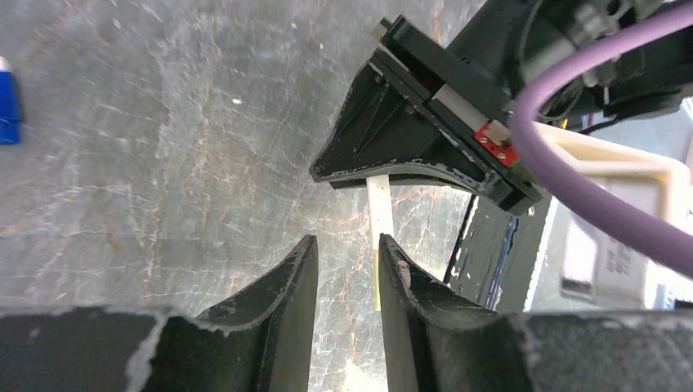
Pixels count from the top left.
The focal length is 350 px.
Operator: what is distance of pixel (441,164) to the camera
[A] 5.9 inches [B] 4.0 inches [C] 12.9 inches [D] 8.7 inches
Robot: A
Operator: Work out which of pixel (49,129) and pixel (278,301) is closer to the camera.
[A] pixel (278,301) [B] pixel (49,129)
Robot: A
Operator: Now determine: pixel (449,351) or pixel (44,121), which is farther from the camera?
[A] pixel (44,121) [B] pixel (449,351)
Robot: A
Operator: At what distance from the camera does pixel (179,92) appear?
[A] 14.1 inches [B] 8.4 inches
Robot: B
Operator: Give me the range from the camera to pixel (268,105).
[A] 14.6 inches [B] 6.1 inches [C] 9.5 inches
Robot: C
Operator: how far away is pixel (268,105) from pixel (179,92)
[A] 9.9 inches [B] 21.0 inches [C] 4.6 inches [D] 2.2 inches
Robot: D
